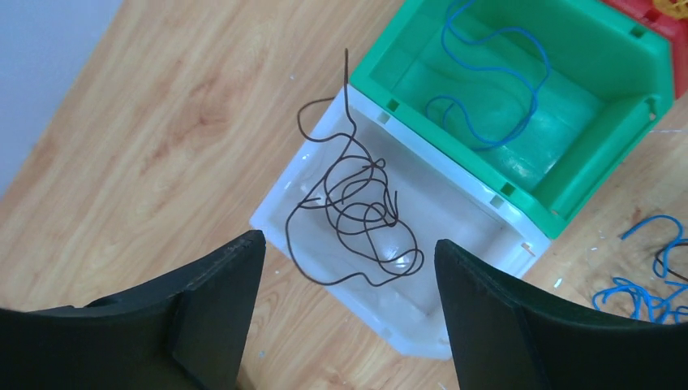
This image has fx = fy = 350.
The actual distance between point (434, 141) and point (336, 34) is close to 15.9 centimeters.
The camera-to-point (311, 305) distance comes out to 32.7 centimeters.
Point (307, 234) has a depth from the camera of 26.6 centimeters.
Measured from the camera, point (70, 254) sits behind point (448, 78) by 9.4 centimeters.
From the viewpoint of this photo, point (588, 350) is 5.3 centimeters away.
